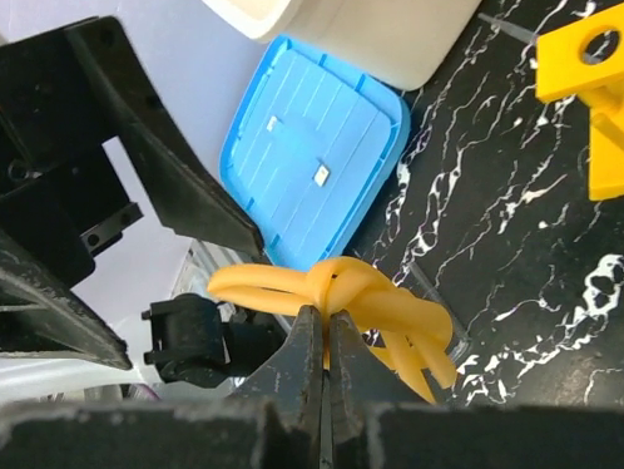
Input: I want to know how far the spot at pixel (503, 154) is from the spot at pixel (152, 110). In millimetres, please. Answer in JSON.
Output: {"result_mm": 286}
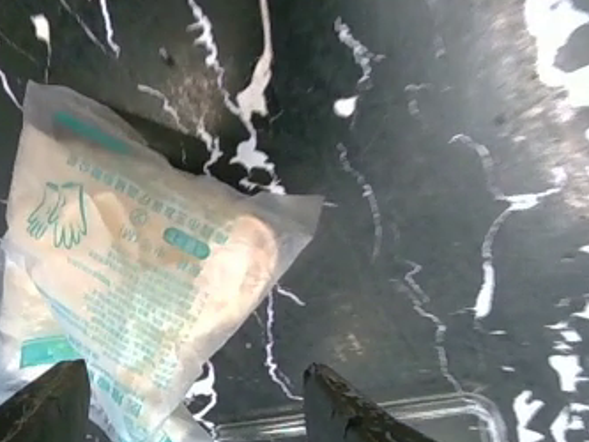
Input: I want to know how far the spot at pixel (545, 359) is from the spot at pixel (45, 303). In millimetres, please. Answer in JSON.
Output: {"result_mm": 159}
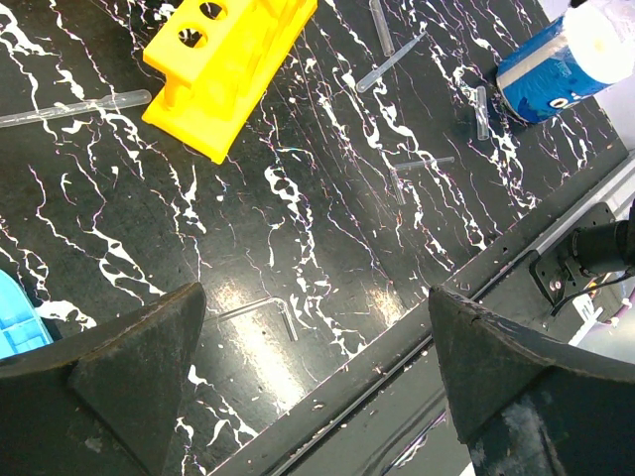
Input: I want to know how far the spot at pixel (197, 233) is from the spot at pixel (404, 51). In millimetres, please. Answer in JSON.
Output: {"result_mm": 345}
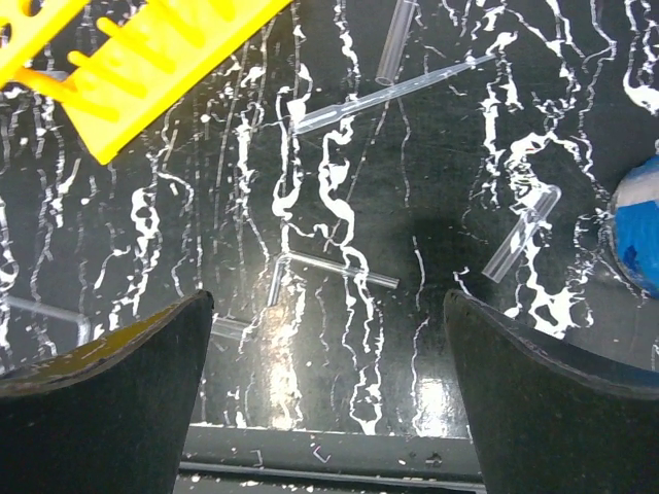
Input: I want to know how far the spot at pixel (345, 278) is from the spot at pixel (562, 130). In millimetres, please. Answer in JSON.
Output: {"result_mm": 186}
